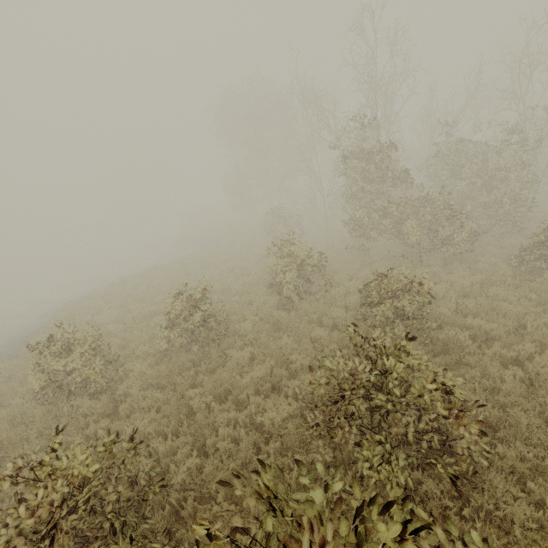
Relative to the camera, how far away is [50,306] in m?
16.4

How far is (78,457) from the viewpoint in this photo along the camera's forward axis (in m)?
3.07

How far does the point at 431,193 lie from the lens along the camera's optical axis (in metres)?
11.0

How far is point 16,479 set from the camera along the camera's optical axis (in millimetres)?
3082

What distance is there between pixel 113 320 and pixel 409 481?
11979mm

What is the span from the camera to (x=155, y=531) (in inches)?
154

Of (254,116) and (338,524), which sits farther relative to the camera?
(254,116)

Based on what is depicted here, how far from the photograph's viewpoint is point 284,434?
5500 millimetres

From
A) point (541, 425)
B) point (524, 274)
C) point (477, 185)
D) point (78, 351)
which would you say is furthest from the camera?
point (477, 185)

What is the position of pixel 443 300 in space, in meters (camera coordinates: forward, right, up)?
(8.42, 5.22, -0.80)

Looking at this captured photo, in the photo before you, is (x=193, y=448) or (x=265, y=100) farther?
(x=265, y=100)

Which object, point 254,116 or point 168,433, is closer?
point 168,433

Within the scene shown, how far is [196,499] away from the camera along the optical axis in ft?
15.2

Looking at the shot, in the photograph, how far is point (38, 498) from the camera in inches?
109

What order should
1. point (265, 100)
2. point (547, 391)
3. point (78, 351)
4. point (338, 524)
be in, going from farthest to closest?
point (265, 100), point (78, 351), point (547, 391), point (338, 524)

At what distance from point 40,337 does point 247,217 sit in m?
27.2

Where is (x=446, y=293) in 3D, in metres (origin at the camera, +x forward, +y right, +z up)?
(8.91, 5.61, -0.63)

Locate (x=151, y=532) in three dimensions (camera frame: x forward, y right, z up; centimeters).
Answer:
(410, -183, -386)

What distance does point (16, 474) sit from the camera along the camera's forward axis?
319 cm

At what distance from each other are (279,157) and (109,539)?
30368 mm

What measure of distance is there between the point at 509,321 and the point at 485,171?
10.2 meters
